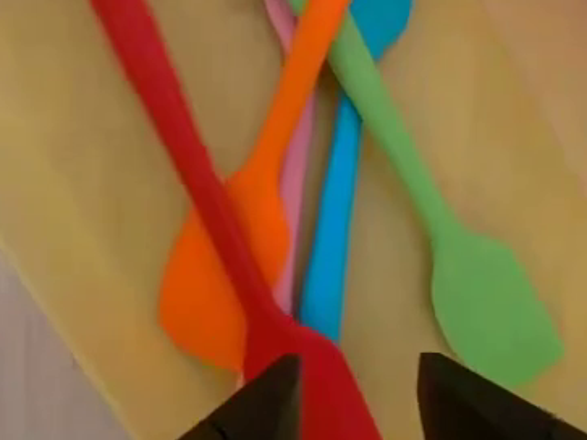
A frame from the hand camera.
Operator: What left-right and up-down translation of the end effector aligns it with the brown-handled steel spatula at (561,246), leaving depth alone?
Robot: I can't spot any brown-handled steel spatula.
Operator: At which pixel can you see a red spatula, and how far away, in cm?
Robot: (212,204), 18 centimeters
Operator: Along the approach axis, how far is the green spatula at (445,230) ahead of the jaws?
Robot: About 10 centimeters, forward only.
